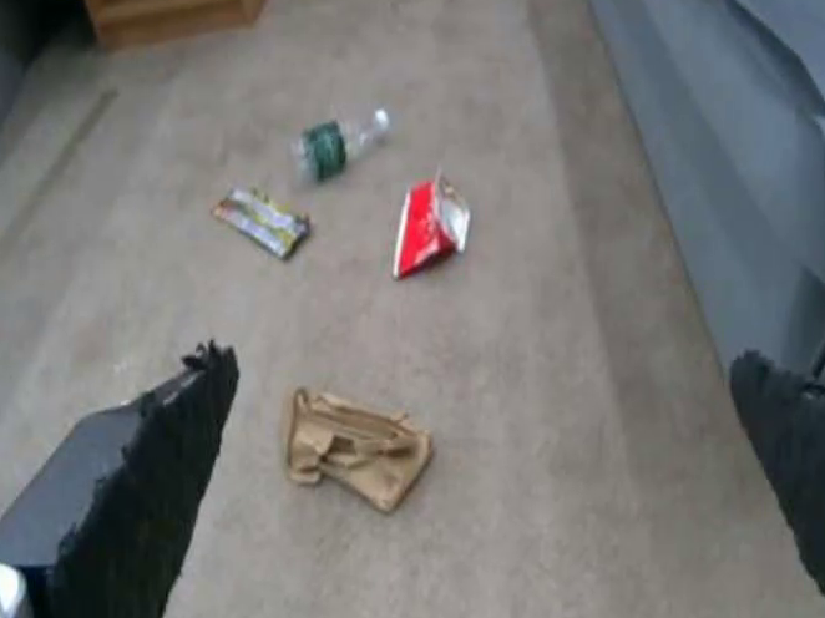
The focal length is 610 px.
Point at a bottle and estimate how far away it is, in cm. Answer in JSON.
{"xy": [335, 145], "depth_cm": 100.0}
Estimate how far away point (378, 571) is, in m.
0.58
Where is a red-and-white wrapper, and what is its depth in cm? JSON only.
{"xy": [430, 226], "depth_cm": 86.1}
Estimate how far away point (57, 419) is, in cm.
77.1
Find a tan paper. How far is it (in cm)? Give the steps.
Pixel: (355, 451)
Opposite edges: (286, 434), (422, 471)
Apparent size = √((422 − 286)² + (471 − 434)²) = 141 px
Real size ≈ 15.1 cm
Depth = focal length × real size / apparent size = 610 × 15.1 / 141 = 65.3 cm
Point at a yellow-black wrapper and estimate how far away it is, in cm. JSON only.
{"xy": [261, 219], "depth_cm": 96.4}
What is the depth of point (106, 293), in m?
0.92
